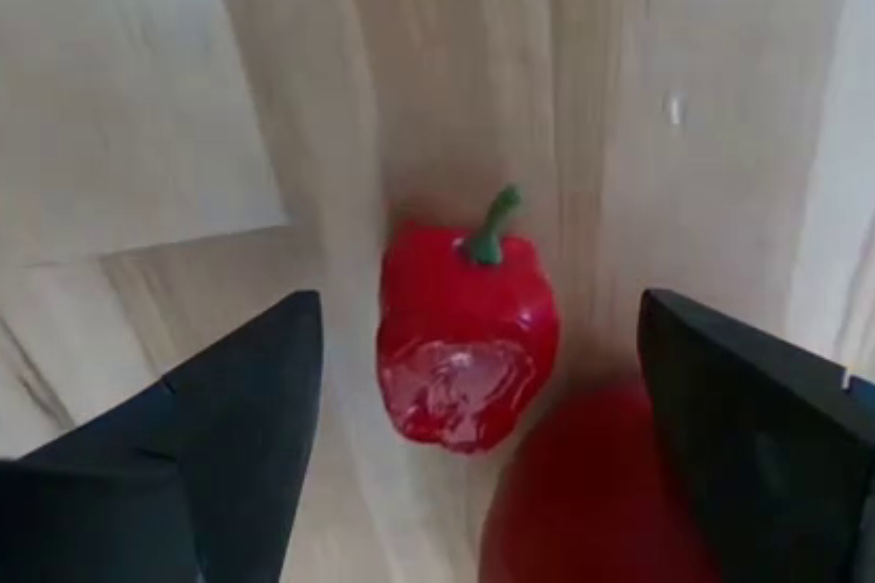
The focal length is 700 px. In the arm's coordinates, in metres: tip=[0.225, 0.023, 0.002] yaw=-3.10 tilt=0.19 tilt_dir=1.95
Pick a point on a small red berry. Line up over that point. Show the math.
Small red berry: at (465, 339)
Where the gripper would land: (497, 320)
Offset right in the image ≈ -0.006 m
Offset up in the image ≈ 0.002 m
Image right, in the arm's axes = (cos(yaw), sin(yaw)) = (cos(-3.10), sin(-3.10)) = (-0.999, -0.042)
Image up, in the arm's axes = (-sin(yaw), cos(yaw)) = (0.042, -0.999)
Move = offset right · image right + offset up · image up = -0.006 · (-0.999, -0.042) + 0.002 · (0.042, -0.999) = (0.006, -0.002) m
New position = tip + move = (0.225, 0.023) + (0.006, -0.002) = (0.231, 0.021) m
Distance to move = √(0.006² + (-0.002)²) = 0.006 m
Lined up to begin with (within 0.02 m)? 0.006 < 0.02, so yes
